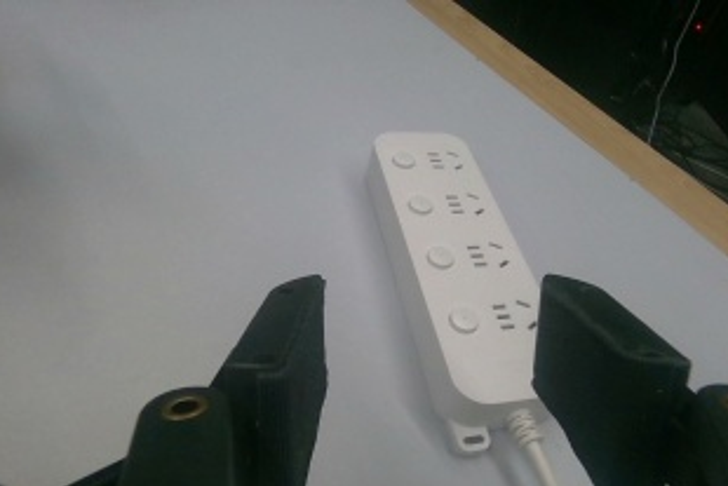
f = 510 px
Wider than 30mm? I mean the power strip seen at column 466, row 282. Yes.
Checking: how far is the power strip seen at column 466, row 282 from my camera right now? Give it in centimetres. 27.1cm.
